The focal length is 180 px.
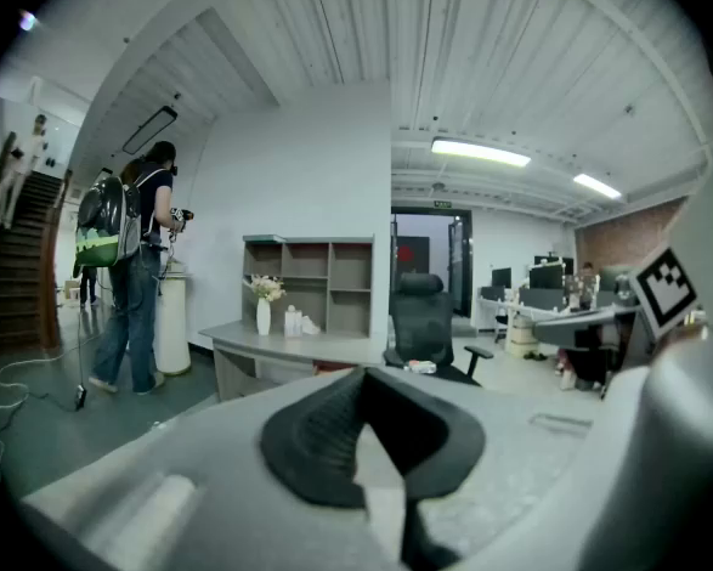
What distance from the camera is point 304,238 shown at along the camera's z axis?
1.05 meters

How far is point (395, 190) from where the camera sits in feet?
10.21

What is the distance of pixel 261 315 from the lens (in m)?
0.94

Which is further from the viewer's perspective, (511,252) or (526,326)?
(511,252)

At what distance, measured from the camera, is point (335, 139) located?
3.691 feet

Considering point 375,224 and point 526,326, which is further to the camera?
point 526,326

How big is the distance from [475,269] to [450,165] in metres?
2.04

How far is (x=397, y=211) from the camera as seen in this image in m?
3.58

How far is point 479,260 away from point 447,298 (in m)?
2.64

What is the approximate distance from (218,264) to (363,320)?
1.25 metres

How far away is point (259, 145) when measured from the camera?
3.998 feet

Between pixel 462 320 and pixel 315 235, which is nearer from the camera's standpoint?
pixel 315 235

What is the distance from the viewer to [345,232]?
1137 millimetres

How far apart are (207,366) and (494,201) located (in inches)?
194.41

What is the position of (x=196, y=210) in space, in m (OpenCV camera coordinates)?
(-1.513, -0.690, 1.324)

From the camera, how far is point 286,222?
3.911 feet

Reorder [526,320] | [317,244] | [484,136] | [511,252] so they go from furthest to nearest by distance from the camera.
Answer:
[511,252], [526,320], [484,136], [317,244]

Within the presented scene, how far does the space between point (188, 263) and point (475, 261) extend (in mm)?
4369

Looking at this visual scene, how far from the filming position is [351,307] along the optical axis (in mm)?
1145

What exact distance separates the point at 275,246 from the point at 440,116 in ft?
6.90

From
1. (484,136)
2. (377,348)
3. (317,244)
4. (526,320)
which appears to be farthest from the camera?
(526,320)

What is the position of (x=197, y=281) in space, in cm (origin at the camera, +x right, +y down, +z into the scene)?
(-141.2, -2.6, 133.2)

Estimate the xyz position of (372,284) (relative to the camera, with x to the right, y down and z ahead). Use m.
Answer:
(0.087, -0.003, 1.000)
